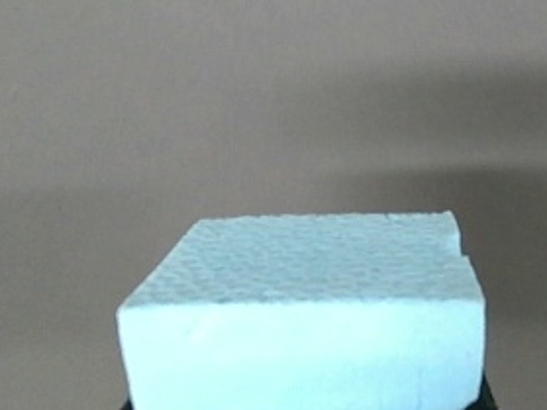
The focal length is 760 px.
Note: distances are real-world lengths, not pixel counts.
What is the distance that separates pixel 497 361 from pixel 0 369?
226 millimetres

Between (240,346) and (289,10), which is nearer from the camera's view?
(240,346)

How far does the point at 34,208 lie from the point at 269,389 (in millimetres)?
250

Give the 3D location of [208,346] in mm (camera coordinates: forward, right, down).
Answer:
(119, -9, 21)

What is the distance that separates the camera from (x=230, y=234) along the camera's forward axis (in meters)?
0.15

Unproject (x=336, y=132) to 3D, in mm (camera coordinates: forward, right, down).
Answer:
(317, 27, -31)

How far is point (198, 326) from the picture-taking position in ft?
0.39

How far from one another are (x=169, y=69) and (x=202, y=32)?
0.070ft

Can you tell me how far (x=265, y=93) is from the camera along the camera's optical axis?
1.038 ft

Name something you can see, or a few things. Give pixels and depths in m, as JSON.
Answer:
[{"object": "blue block", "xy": [306, 334], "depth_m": 0.117}]

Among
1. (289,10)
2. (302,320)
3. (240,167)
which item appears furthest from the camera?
(240,167)

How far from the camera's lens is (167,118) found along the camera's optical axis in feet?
1.07

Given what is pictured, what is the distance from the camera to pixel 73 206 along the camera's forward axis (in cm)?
34.4

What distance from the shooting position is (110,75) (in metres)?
0.32

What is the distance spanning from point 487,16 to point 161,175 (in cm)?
15.2

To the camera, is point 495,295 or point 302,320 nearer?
point 302,320

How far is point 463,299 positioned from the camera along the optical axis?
4.54 inches

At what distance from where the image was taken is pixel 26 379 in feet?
1.23
